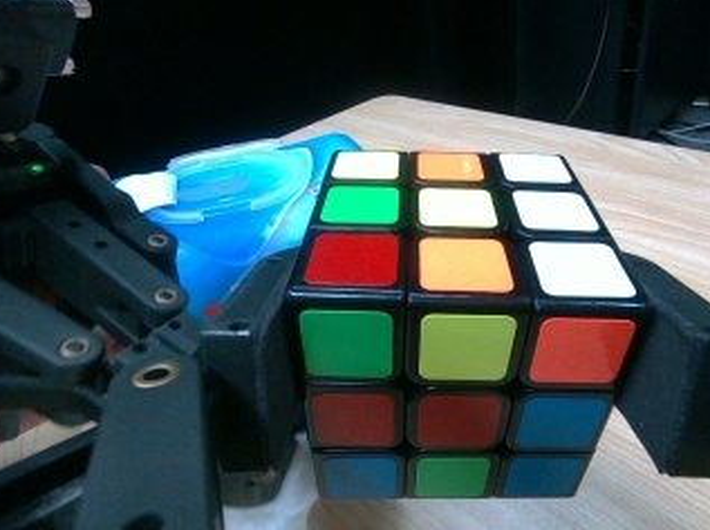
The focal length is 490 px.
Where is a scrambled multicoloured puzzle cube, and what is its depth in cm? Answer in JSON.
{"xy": [466, 303], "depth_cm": 6.7}
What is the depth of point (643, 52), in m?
1.339
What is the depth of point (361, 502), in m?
0.197
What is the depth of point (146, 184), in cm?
30.4
